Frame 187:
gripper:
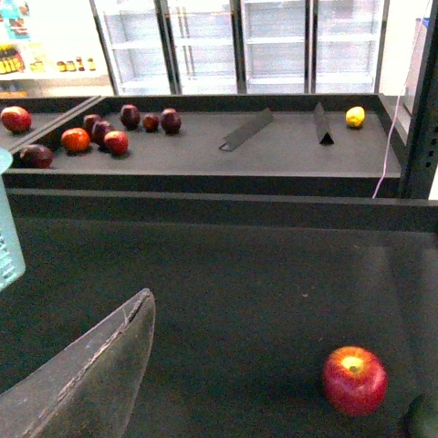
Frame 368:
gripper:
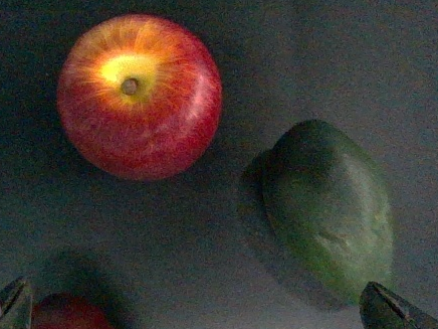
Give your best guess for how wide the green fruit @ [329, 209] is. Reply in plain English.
Probably around 79 mm.
